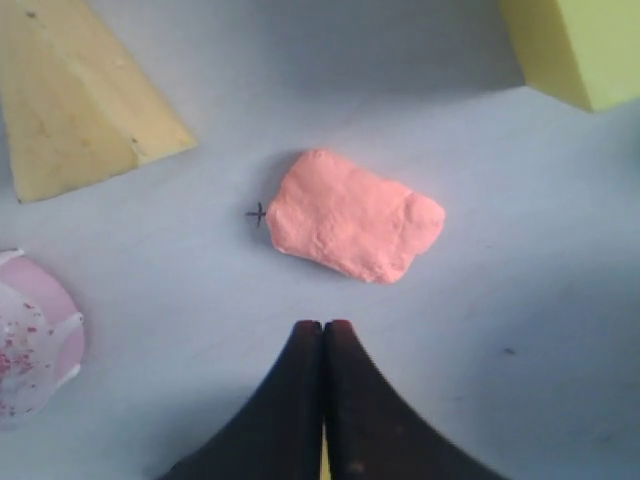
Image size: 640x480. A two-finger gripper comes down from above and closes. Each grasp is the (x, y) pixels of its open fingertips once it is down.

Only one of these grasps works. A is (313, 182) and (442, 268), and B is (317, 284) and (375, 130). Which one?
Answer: B

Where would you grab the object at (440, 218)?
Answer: [[322, 284], [386, 137]]

